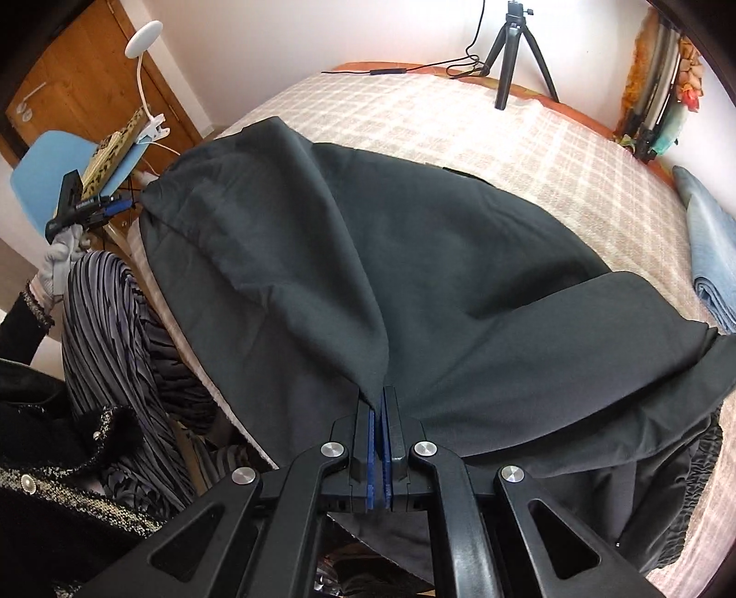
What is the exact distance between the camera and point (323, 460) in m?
0.073

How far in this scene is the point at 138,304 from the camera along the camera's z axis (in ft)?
0.858

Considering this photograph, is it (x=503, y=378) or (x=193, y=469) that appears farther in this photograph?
(x=193, y=469)

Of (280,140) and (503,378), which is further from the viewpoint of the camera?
(280,140)

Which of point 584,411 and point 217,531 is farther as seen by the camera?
point 584,411

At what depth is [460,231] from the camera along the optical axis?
19.0 cm

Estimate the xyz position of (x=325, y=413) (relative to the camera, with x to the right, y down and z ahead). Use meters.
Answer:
(-0.027, 0.053, 0.154)

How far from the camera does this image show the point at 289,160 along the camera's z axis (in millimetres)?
217

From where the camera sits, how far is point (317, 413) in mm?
155

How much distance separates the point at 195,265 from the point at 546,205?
328 mm

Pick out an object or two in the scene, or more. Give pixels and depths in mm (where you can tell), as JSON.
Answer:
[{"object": "checked bed", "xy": [459, 116], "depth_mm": 289}, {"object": "blue chair", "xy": [49, 174]}, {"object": "blue folded cloth", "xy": [708, 258]}, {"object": "ring light tripod", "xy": [514, 47]}]

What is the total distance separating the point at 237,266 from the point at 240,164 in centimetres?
13.5

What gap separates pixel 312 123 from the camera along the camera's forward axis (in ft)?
1.074

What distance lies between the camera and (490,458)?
0.136 metres

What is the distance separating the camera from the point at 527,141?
0.843 feet

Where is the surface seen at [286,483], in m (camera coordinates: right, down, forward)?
(-0.022, 0.042, 0.062)

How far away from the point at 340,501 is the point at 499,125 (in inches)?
15.50

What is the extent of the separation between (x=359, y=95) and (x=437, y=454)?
18.77 inches
